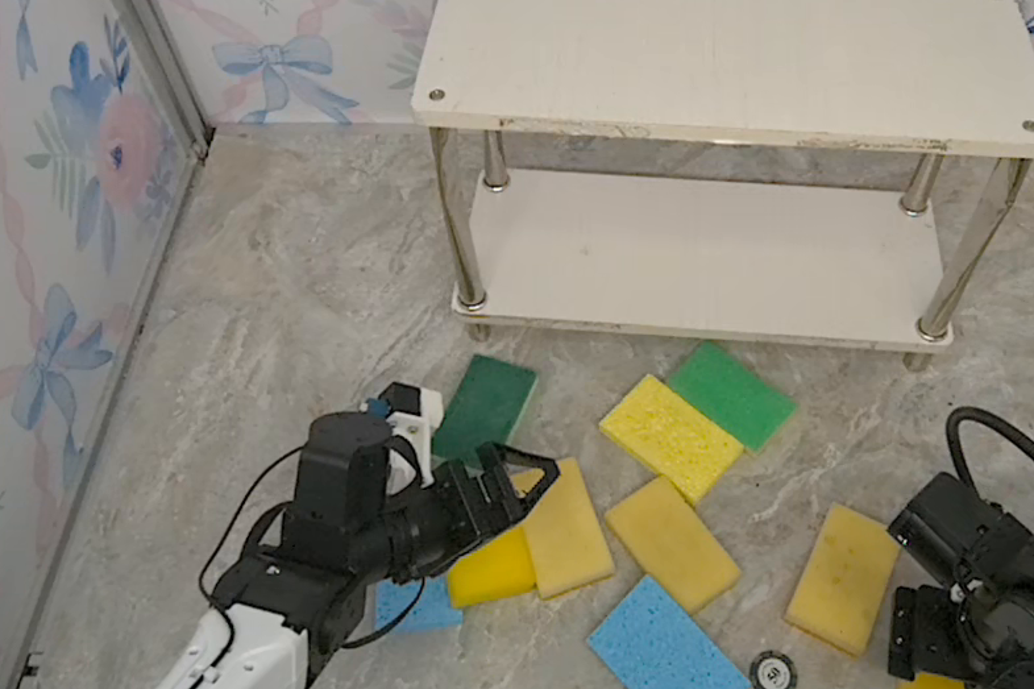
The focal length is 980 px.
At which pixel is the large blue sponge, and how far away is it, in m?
(673, 668), 0.810 m
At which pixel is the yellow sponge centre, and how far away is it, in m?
(655, 524), 0.900 m
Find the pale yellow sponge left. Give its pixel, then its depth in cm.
(568, 546), 88.2 cm
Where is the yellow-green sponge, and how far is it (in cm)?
(675, 439), 94.7 cm
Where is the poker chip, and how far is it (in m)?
(773, 676), 0.830 m
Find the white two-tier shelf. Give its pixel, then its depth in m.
(606, 145), 1.219 m
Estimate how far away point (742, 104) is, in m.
0.770
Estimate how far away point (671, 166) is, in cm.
119.5
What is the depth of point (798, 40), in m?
0.820
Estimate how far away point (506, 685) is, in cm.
82.3
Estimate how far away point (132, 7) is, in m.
1.081
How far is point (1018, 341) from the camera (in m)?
1.045
